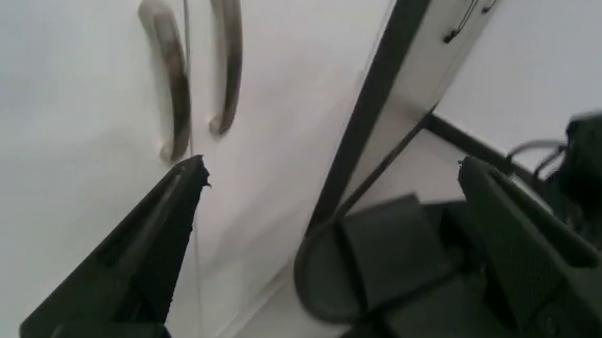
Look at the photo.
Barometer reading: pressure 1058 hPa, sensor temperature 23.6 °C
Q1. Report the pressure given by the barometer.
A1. 1058 hPa

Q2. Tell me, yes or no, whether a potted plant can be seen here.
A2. No, there isn't one.

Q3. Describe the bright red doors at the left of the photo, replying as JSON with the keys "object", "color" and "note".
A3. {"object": "doors", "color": "white", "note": "The doors are white, not bright red."}

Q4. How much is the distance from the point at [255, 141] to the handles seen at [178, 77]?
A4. Approx. 13.2 centimetres.

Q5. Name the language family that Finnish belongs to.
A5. Finnish belongs to the Uralic language family.

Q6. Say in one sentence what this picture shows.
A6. A tilted view of pale doors with two curved handles side by side, with dark objects at the lower right and black gripper fingers at the edges.

